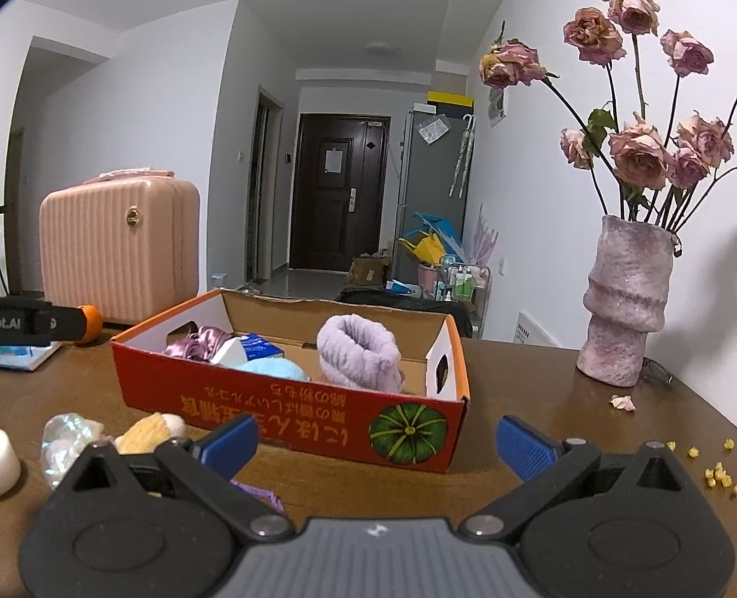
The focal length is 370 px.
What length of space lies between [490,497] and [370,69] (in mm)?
4823

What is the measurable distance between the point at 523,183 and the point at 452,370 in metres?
1.526

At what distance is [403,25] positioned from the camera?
2712mm

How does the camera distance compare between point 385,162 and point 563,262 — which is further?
point 385,162

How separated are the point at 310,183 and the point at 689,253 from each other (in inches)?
183.95

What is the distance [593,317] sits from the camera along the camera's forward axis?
48.8cm

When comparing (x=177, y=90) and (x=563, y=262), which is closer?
(x=563, y=262)

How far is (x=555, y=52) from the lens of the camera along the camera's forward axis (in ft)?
3.618

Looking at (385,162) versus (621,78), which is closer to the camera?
(621,78)

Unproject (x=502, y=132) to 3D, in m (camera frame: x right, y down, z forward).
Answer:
(0.783, -1.010, 1.934)

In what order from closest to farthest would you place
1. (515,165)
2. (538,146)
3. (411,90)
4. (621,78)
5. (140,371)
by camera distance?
(140,371) → (621,78) → (538,146) → (515,165) → (411,90)

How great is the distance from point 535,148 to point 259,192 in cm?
307.8

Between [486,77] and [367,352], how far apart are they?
0.316 m

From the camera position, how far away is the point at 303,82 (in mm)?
4229

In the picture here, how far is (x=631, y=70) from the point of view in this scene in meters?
0.628

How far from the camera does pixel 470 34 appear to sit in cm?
247.4

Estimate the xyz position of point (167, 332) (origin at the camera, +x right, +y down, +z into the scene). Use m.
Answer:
(-0.234, 0.035, 0.381)

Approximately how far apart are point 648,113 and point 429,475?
35.82 inches

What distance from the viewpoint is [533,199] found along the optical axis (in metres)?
1.444

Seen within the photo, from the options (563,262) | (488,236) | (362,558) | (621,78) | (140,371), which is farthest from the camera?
(488,236)

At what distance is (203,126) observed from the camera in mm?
2439

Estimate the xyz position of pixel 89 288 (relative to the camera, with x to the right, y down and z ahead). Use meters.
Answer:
(-0.462, -0.029, 0.481)

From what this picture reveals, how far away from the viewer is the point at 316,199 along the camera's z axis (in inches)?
187.48
